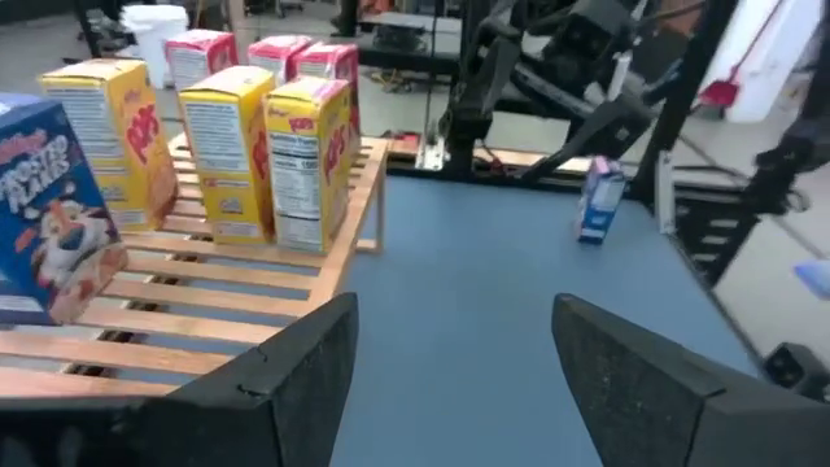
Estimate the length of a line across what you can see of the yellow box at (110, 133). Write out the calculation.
True size ~ 12.7 cm
Opposite edges: (89, 61), (139, 230)
Size in the image = sqrt((139 - 89)**2 + (230 - 61)**2) = 176 px
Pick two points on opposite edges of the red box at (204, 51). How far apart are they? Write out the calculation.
True size ~ 6.7 cm
Opposite edges: (169, 66), (233, 40)
Size in the image = sqrt((233 - 169)**2 + (66 - 40)**2) = 69 px
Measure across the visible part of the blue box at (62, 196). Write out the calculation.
True size ~ 13.0 cm
Opposite edges: (62, 108), (62, 322)
Size in the image = 322 - 108 = 214 px
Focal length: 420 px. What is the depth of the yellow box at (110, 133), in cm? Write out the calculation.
Distance = focal length * true size / size in the image = 420 * 12.7 / 176 = 30.3 cm
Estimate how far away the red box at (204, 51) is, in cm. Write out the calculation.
Distance = focal length * true size / size in the image = 420 * 6.7 / 69 = 40.8 cm
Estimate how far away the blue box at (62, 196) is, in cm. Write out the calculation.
Distance = focal length * true size / size in the image = 420 * 13.0 / 214 = 25.5 cm
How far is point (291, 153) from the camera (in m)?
0.287
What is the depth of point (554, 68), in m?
0.398
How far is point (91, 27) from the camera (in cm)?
349.7
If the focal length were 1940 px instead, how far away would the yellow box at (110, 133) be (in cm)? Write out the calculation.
Distance = focal length * true size / size in the image = 1940 * 12.7 / 176 = 140.0 cm
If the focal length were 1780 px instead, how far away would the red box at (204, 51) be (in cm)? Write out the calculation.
Distance = focal length * true size / size in the image = 1780 * 6.7 / 69 = 172.8 cm
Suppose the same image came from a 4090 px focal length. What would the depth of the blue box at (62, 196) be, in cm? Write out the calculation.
Distance = focal length * true size / size in the image = 4090 * 13.0 / 214 = 248.5 cm
